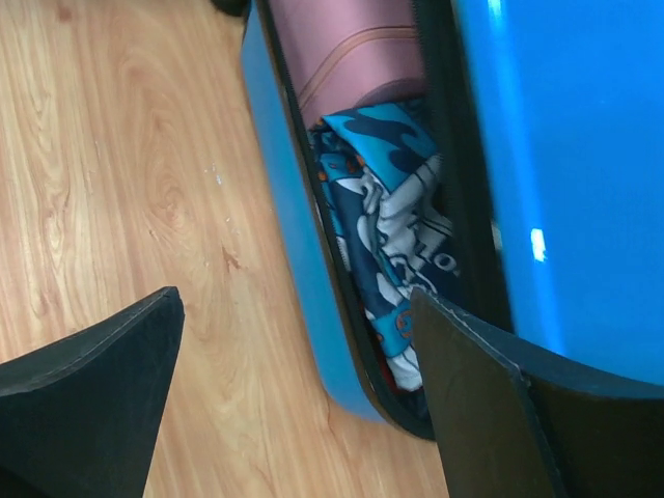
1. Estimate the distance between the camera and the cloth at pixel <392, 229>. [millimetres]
The camera is 286 millimetres from the cloth at pixel <392, 229>.
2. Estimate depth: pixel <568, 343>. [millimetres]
Maybe 183 millimetres.
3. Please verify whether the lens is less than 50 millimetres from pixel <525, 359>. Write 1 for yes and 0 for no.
0
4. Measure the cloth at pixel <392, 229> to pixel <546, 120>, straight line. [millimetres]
Around 121 millimetres, point to point.
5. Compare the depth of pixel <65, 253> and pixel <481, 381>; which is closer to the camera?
Closer: pixel <481, 381>
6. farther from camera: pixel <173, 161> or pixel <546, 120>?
Pixel <173, 161> is farther.
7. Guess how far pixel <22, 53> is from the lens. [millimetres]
It's about 348 millimetres away.
